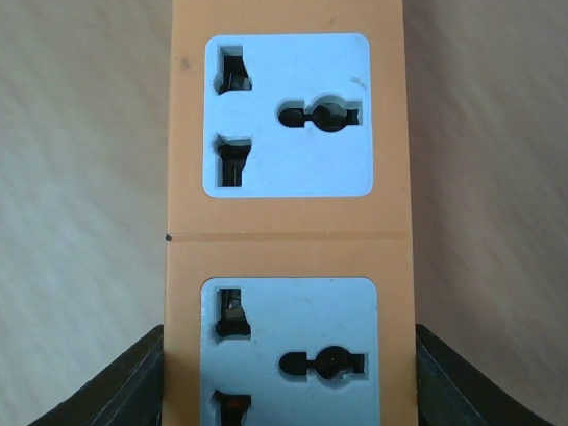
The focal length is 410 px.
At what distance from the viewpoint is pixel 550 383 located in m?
0.108

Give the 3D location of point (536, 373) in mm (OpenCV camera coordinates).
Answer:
(67, 42, 108)

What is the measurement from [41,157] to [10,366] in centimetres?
5.6

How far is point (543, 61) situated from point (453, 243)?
0.058m

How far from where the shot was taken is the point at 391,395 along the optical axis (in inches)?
2.97

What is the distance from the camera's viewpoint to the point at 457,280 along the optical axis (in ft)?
0.360

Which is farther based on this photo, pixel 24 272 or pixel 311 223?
pixel 24 272

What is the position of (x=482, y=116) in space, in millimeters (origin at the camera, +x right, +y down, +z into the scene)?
(55, -27, 113)

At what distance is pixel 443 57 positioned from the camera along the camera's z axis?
0.114m

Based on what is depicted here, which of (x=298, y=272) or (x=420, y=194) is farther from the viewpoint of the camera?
(x=420, y=194)

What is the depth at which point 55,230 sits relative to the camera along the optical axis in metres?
0.112

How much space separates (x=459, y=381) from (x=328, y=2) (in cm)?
7.5

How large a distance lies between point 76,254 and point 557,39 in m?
0.148

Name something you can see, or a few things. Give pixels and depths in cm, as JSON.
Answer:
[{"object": "orange plastic power strip", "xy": [289, 236], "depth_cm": 7.9}]

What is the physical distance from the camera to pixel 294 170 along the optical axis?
8.0cm

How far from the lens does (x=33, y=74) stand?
115 millimetres

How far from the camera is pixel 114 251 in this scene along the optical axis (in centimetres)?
11.1
